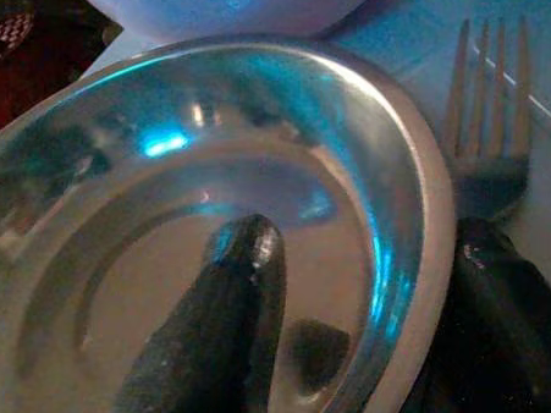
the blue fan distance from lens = not visible
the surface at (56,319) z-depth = 15.1 cm
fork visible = true
